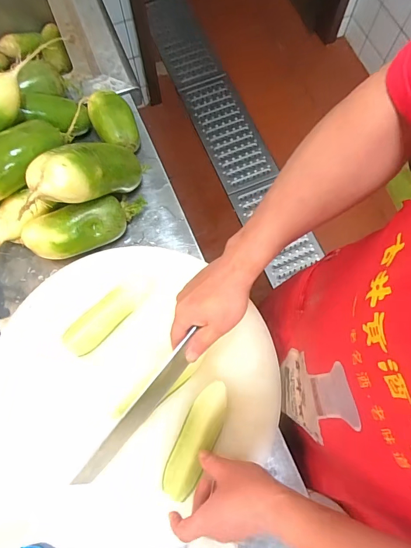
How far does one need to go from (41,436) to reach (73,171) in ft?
1.30

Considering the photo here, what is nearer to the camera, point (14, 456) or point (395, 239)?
point (395, 239)

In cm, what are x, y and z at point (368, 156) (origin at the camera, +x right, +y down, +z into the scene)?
(15.4, -11.0, 34.7)

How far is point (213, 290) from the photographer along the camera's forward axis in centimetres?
42.1

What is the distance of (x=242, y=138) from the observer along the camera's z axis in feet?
5.32

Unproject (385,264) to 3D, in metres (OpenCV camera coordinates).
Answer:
(0.142, -0.007, 0.292)

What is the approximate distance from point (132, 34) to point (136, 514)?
1552 millimetres

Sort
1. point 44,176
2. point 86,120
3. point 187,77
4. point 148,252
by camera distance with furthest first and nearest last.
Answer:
point 187,77 > point 86,120 > point 148,252 > point 44,176

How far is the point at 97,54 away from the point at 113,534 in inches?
34.36

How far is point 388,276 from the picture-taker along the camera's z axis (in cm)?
27.5

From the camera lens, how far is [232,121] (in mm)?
1641

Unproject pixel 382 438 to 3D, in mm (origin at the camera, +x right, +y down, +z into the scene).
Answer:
(140, 130, 291)

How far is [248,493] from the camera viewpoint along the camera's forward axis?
1.290 ft

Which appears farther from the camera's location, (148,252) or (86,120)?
(86,120)

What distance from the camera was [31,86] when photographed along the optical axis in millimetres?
664

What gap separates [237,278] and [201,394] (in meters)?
0.20

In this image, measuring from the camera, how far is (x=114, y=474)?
548mm

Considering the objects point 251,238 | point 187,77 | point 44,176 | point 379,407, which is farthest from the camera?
point 187,77

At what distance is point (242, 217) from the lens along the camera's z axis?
152.1 cm

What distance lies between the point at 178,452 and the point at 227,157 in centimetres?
134.1

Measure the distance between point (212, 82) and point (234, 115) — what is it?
0.668 ft

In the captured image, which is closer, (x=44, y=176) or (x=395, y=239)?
(x=395, y=239)

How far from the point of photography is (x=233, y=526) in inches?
15.60
